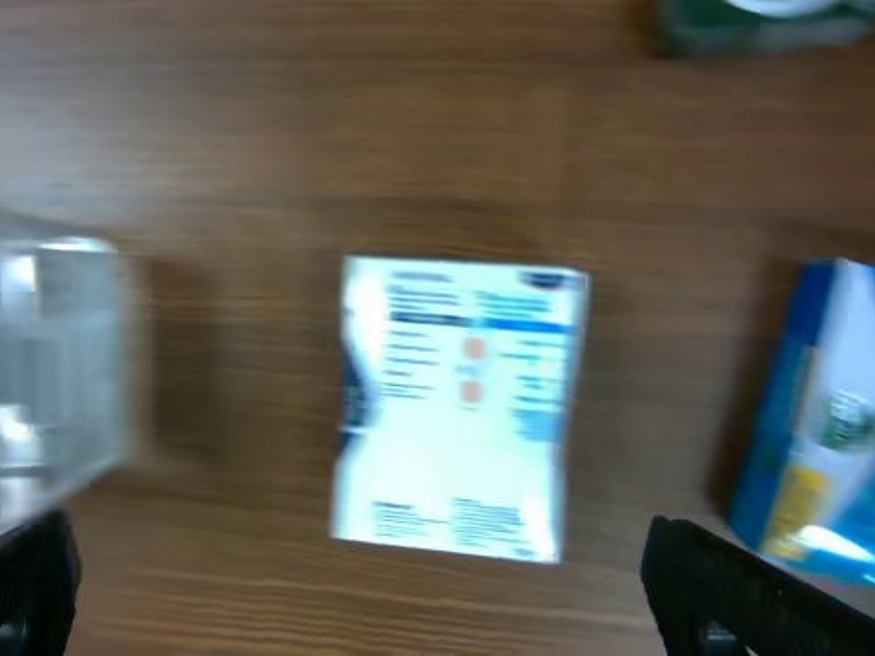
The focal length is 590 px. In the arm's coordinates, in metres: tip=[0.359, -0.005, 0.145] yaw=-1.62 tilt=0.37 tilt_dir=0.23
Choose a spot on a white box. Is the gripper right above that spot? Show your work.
White box: pixel (458, 405)
Where the gripper would land: (411, 399)
Error right in the image ≈ 0.017 m
Error up in the image ≈ -0.002 m
Image right, in the arm's axes = (cos(yaw), sin(yaw)) = (cos(-1.62), sin(-1.62)) = (-0.049, -0.999)
Image up, in the arm's axes = (-sin(yaw), cos(yaw)) = (0.999, -0.049)
Move = error right × image right + error up × image up = 0.017 × (-0.049, -0.999) + (-0.002) × (0.999, -0.049) = (-0.003, -0.017) m
Goal = tip + move = (0.359, -0.005) + (-0.003, -0.017) = (0.356, -0.022) m
Distance to move = √((-0.003)² + (-0.017)²) = 0.017 m
Lined up (within 0.02 m)? 0.017 < 0.02, so yes
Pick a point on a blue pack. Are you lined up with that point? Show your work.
Blue pack: pixel (844, 438)
Where the gripper would land: (411, 399)
Error right in the image ≈ 0.152 m
Error up in the image ≈ -0.012 m
Image right, in the arm's axes = (cos(yaw), sin(yaw)) = (cos(-1.62), sin(-1.62)) = (-0.049, -0.999)
Image up, in the arm's axes = (-sin(yaw), cos(yaw)) = (0.999, -0.049)
Move = error right × image right + error up × image up = 0.152 × (-0.049, -0.999) + (-0.012) × (0.999, -0.049) = (-0.019, -0.151) m
Goal = tip + move = (0.359, -0.005) + (-0.019, -0.151) = (0.340, -0.156) m
Distance to move = √((-0.019)² + (-0.151)²) = 0.152 m
Lined up (within 0.02 m)? 0.152 ≥ 0.02, so no
